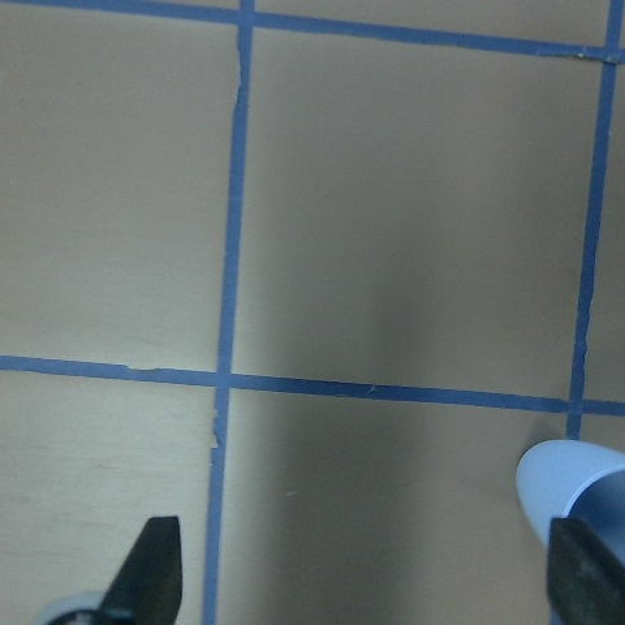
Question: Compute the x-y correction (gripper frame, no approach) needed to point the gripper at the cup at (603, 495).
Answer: right: 18.0cm, down: 9.0cm

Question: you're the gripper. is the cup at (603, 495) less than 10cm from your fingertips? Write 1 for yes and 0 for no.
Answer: 0

